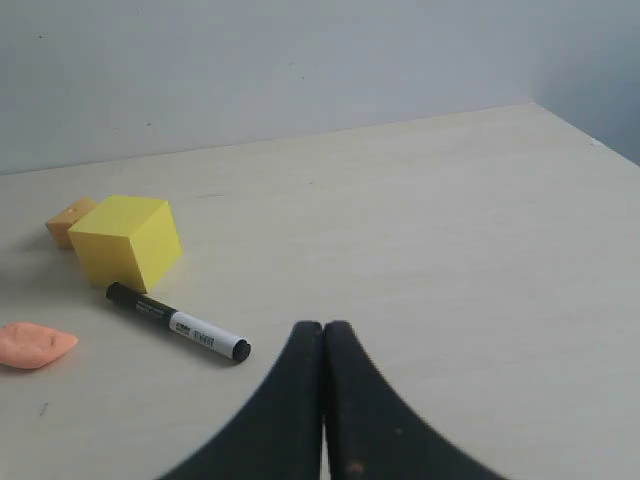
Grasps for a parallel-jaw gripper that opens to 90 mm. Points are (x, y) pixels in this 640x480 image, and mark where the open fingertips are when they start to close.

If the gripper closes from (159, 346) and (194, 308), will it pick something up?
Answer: Yes

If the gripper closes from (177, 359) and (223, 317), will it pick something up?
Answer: Yes

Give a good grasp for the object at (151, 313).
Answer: [[156, 339], [189, 311]]

